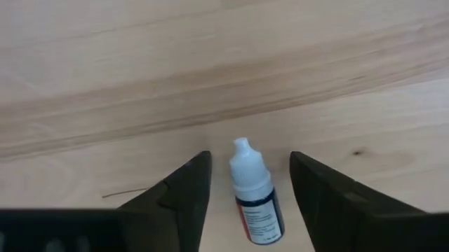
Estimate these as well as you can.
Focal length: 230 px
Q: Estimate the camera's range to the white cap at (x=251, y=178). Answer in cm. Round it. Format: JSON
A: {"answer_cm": 9}
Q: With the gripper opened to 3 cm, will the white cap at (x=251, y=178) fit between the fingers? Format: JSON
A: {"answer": true}
